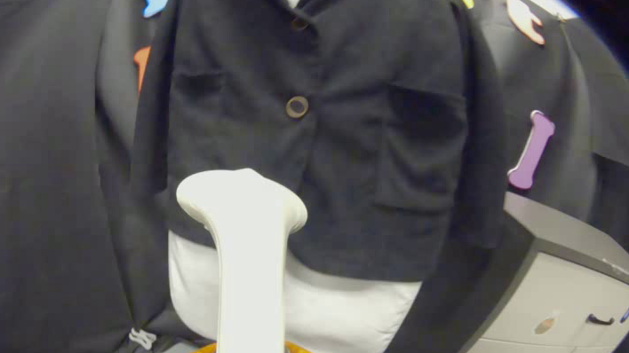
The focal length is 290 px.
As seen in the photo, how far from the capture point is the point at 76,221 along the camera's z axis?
22.12 inches

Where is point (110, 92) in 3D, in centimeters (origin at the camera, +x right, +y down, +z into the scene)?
(-55.5, -32.0, 64.3)

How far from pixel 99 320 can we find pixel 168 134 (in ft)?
2.349

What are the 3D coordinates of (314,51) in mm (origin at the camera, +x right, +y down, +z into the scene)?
(8, -143, 258)

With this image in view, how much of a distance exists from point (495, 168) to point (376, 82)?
151mm

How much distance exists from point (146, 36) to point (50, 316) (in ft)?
3.179

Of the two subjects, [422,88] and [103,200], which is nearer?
[422,88]

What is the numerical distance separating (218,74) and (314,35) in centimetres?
10.8

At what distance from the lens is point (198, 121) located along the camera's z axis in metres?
0.279

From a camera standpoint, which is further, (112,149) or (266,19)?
(112,149)

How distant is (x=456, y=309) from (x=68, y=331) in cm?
87.3

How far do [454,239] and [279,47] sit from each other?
27.8 centimetres

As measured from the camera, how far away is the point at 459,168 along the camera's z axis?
0.841ft

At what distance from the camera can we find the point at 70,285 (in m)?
0.497

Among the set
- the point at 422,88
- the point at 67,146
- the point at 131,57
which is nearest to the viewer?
the point at 422,88

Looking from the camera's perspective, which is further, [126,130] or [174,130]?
[126,130]

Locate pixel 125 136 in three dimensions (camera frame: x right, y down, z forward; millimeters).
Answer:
(-525, -162, 691)

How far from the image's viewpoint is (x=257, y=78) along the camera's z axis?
265 mm

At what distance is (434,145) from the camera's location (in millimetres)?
258

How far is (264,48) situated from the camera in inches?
10.35

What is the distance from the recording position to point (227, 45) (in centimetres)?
26.3

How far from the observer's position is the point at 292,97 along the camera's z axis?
263 millimetres

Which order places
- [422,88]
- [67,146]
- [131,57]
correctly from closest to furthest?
[422,88], [67,146], [131,57]
